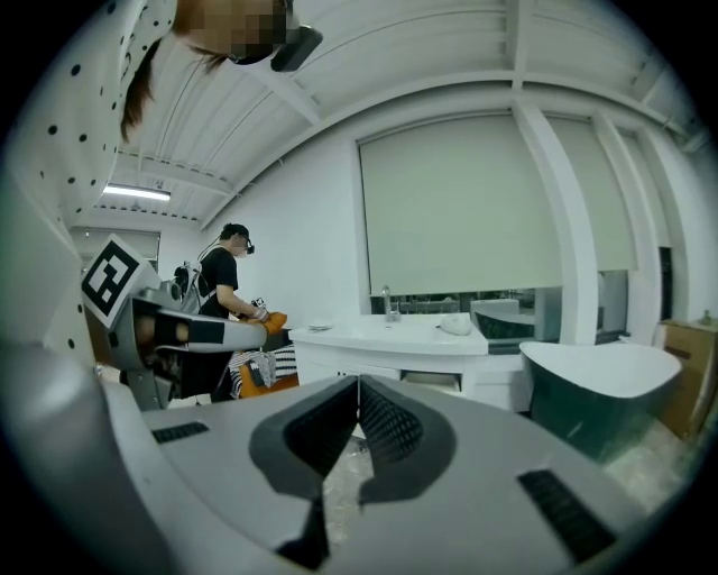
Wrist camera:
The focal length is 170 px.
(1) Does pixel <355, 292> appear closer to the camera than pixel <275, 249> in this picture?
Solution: yes
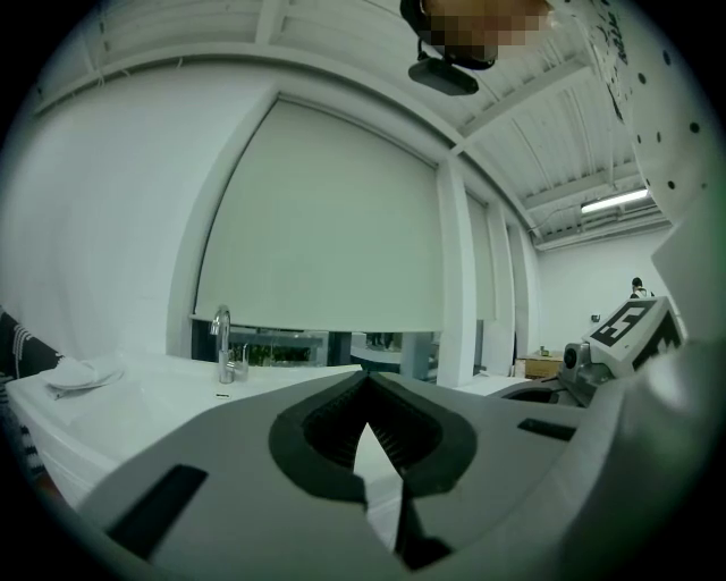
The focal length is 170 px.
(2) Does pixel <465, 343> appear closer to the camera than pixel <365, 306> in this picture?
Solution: no
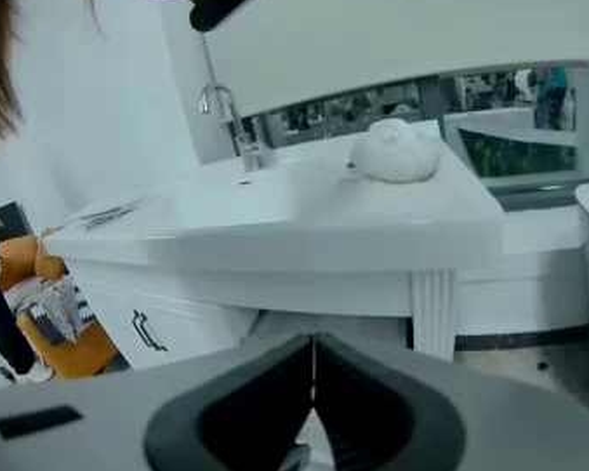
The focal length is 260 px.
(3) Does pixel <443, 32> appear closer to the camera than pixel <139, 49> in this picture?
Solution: yes
